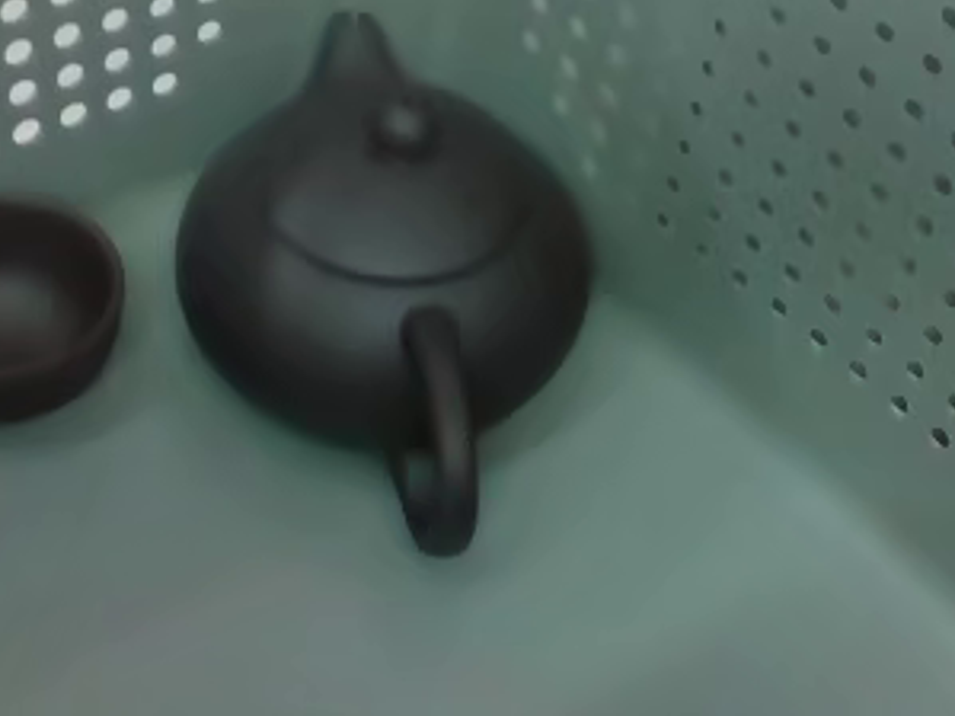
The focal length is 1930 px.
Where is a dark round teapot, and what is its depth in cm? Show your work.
Position in the image: (378, 250)
Edge pixels: (233, 140), (528, 395)
Size in the image = √((528 - 233)² + (395 - 140)²) = 390 px
Real size ≈ 7.8 cm
Depth = focal length · real size / size in the image = 1930 · 7.8 / 390 = 38.6 cm
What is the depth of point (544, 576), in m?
0.37
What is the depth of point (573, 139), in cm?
40.0
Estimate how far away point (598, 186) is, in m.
0.40
